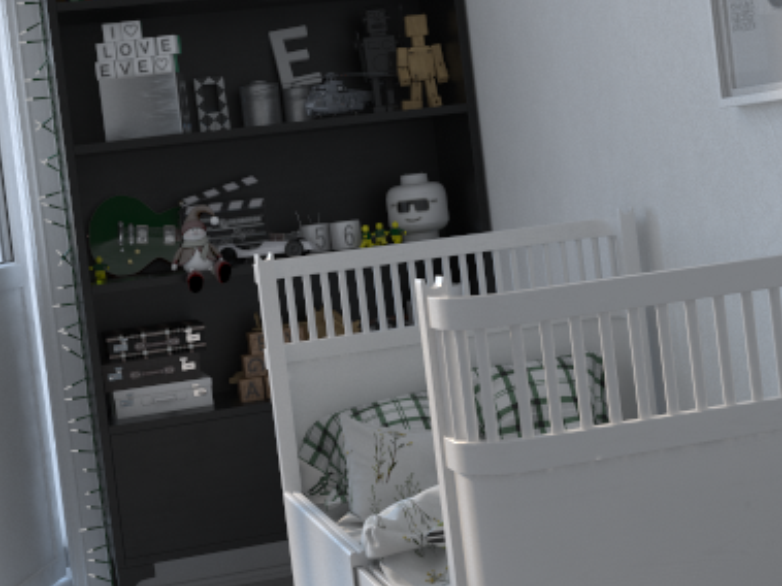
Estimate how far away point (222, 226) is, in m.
4.22
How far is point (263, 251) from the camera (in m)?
4.10
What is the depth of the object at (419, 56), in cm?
424.7
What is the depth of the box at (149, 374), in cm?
412.1
